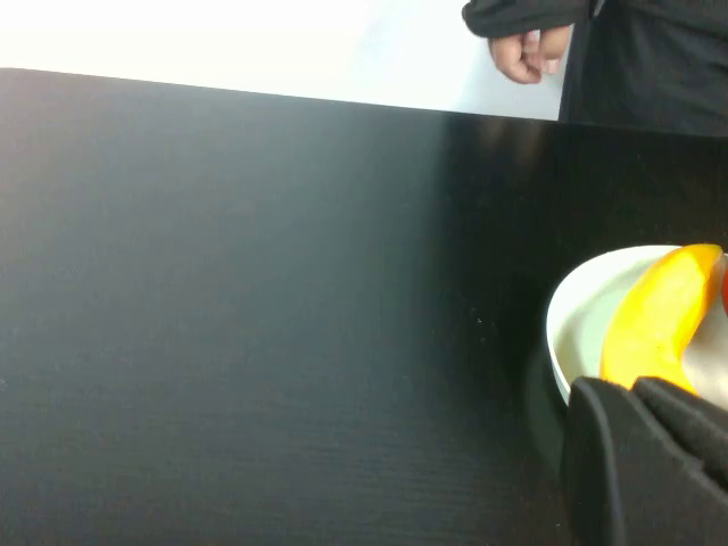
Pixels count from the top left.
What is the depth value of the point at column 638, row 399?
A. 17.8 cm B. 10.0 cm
B.
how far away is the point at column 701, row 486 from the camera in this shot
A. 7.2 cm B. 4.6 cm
A.
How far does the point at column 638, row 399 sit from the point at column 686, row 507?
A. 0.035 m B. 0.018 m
A.
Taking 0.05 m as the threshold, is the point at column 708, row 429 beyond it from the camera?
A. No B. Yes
B.
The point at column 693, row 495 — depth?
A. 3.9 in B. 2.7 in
B.
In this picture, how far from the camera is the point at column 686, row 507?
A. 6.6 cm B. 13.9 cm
A.
